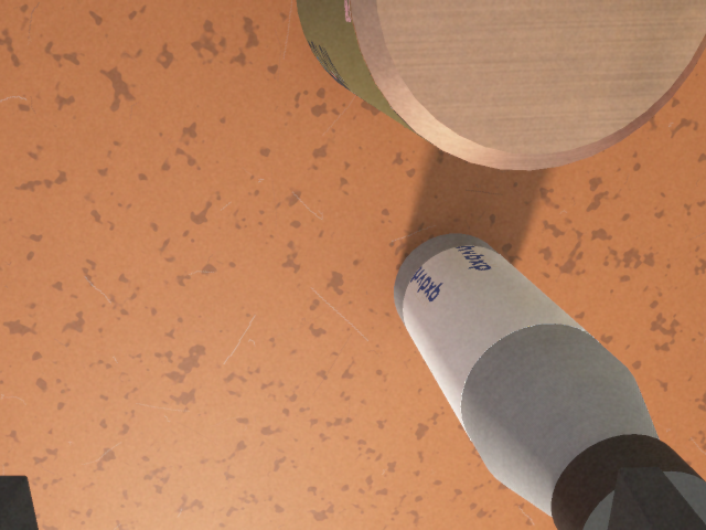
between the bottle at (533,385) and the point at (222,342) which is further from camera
The point at (222,342).

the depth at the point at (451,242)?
About 0.258 m.

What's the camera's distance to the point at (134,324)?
About 0.258 m.

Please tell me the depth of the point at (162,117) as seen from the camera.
About 0.236 m.

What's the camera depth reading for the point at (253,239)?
About 0.255 m.

